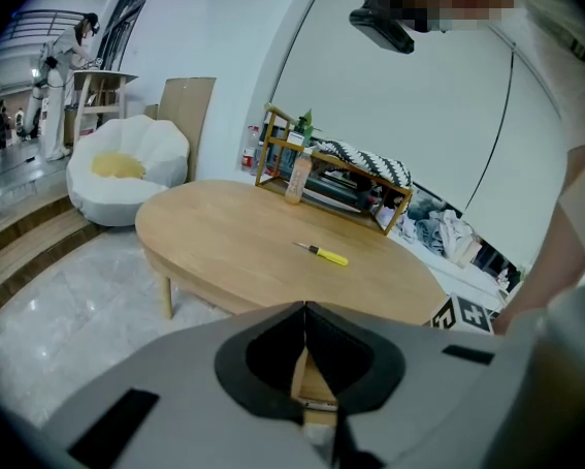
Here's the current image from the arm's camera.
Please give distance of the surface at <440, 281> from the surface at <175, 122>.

2.591 metres or so.

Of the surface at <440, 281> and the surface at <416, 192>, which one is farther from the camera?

It's the surface at <416, 192>.

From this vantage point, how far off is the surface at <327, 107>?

Looks like 0.853 metres.

